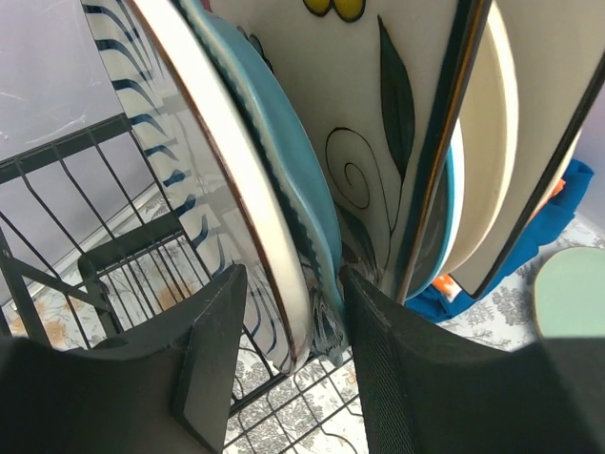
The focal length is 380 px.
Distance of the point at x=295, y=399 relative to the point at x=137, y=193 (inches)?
13.4
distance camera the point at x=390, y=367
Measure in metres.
0.070
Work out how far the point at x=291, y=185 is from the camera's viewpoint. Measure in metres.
0.104
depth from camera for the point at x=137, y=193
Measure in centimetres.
51.3
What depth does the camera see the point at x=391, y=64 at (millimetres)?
105
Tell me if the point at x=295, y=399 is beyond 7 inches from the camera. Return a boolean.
true
